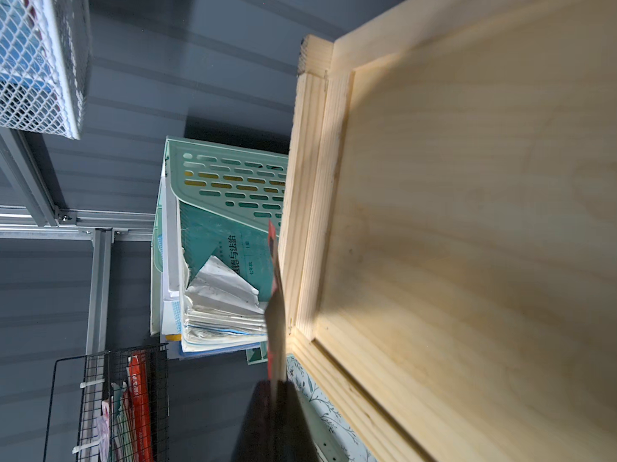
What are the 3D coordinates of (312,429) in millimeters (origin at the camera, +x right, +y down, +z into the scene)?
(5, 324, 497)

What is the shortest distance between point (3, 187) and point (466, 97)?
2.085 feet

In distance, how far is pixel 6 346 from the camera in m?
0.421

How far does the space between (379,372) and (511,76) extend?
0.111m

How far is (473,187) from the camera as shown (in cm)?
10.0

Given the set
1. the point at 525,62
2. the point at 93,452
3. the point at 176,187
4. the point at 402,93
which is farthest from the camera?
the point at 93,452

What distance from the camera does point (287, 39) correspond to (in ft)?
1.013

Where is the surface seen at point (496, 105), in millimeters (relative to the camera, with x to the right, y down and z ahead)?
(58, -36, 96)

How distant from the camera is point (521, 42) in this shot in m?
0.091

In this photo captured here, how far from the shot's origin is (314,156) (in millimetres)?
165

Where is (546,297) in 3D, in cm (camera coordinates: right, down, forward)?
(6.3, 1.7, 8.3)

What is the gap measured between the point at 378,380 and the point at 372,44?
5.63 inches

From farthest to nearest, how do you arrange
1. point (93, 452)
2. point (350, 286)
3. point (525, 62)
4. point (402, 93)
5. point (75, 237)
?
point (75, 237), point (93, 452), point (350, 286), point (402, 93), point (525, 62)

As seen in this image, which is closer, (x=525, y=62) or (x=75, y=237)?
(x=525, y=62)

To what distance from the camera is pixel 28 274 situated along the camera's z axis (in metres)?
0.467

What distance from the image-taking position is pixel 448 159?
0.107m

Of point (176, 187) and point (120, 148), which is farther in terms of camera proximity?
point (120, 148)

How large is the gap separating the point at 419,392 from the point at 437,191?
0.231ft

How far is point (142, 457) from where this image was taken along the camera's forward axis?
36.2 centimetres

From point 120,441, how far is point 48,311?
28.3cm

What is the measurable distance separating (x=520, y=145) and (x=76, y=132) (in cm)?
25.0

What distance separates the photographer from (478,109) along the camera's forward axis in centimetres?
10.0

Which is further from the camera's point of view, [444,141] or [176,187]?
[176,187]
